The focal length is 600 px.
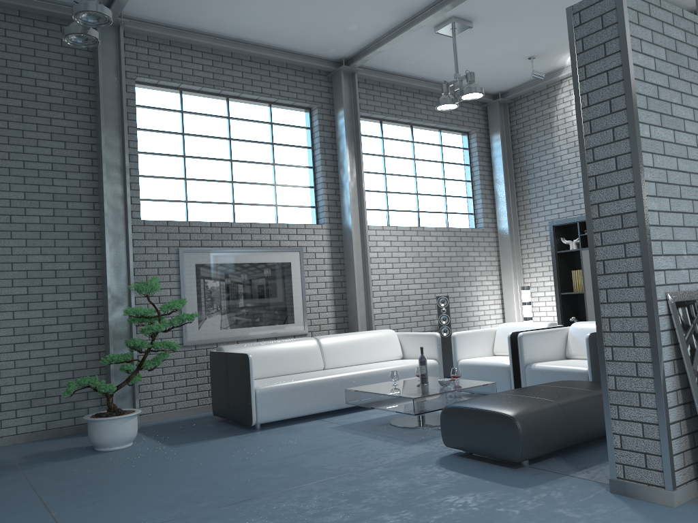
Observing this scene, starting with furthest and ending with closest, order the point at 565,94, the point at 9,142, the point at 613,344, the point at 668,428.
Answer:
1. the point at 565,94
2. the point at 9,142
3. the point at 613,344
4. the point at 668,428

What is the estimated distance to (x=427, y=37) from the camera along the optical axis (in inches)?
272

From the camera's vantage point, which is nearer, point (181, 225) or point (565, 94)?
point (181, 225)

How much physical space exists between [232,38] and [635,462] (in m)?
5.67

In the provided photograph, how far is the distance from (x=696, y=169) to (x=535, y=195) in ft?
18.6

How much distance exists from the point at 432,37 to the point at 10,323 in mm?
5276

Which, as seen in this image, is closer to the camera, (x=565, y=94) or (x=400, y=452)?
(x=400, y=452)

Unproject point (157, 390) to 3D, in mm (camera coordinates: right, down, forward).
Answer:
(-1902, 1285, 6015)

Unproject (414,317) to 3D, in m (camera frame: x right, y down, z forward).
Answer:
(0.87, 0.75, 8.02)

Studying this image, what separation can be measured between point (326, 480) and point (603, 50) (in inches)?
110

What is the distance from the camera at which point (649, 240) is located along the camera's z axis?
2.86 m

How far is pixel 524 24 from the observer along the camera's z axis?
676 cm

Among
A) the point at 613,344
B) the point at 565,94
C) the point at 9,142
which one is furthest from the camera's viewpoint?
the point at 565,94

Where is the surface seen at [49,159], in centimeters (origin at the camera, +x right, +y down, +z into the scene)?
(-280, -95, 565)

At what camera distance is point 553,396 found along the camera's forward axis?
3862mm

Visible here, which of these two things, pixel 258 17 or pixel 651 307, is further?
pixel 258 17

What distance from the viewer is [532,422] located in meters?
3.50

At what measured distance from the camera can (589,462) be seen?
11.7ft

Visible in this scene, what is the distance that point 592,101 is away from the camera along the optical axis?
3.07 meters

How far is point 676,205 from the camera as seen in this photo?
3044 millimetres

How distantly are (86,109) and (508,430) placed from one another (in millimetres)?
4880

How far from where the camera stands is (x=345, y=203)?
7.29 meters

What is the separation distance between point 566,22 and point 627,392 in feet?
17.0
